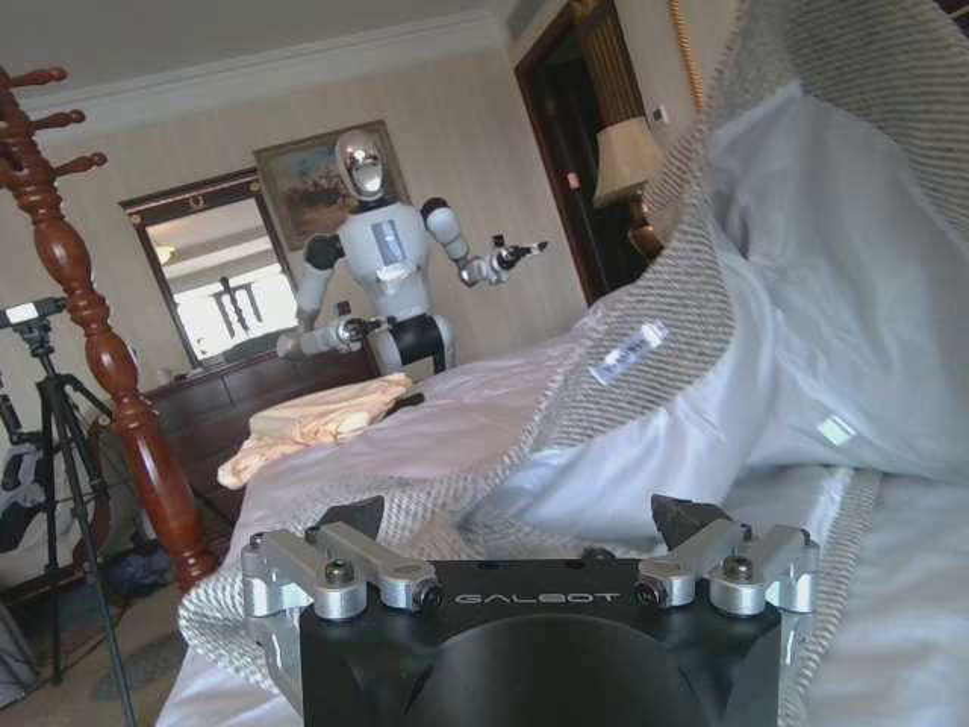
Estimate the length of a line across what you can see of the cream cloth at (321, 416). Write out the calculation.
Actual span ≈ 46.1 cm
Endpoints: (234, 456), (408, 378)
Span in the image = √((408 − 234)² + (456 − 378)²) = 191 px
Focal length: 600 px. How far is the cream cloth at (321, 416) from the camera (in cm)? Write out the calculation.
Distance from the camera = focal length × actual span / span in the image = 600 × 46.1 / 191 = 144.8 cm
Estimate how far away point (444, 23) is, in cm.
376.9
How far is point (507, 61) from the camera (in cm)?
390.9
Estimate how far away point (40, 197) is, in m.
1.149
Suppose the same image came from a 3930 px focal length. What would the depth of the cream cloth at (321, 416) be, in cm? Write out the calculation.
Distance from the camera = focal length × actual span / span in the image = 3930 × 46.1 / 191 = 948.5 cm
